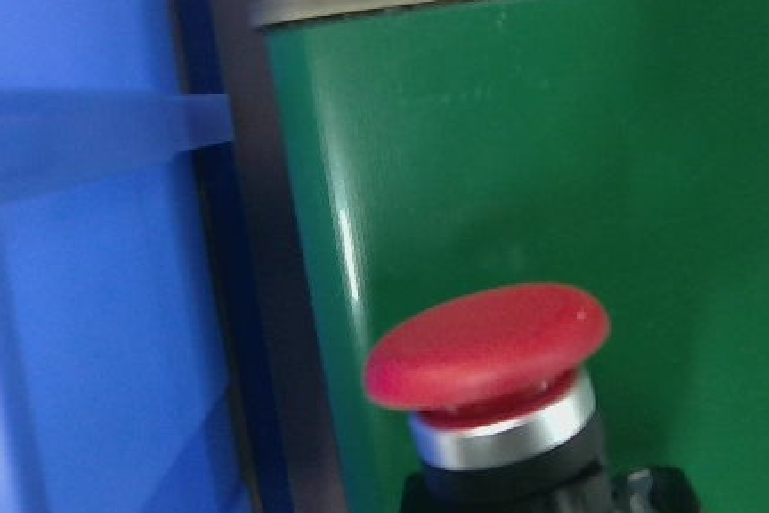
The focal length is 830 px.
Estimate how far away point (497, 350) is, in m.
0.136
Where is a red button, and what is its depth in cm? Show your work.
Location: (492, 346)
Edges: (368, 391), (604, 312)
Apparent size = sqrt((604 - 368)^2 + (391 - 312)^2) = 249 px
Real size: about 4.4 cm
Depth = focal length * real size / apparent size = 830 * 4.4 / 249 = 14.7 cm
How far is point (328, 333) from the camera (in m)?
0.181
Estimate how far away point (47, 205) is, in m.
0.131
